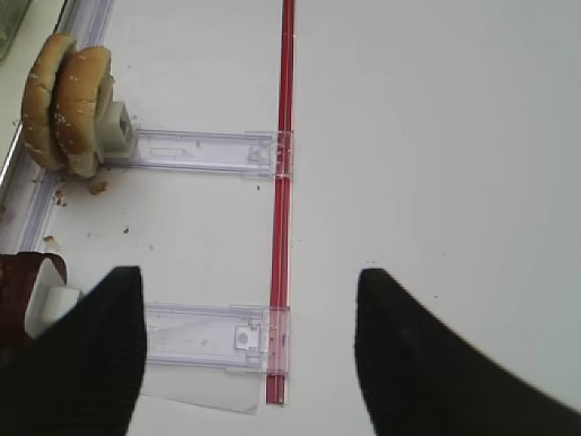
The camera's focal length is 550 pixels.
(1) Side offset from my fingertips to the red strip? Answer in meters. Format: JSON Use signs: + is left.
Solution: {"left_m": -0.023}
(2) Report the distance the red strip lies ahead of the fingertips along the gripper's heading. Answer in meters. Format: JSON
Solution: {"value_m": 0.237}
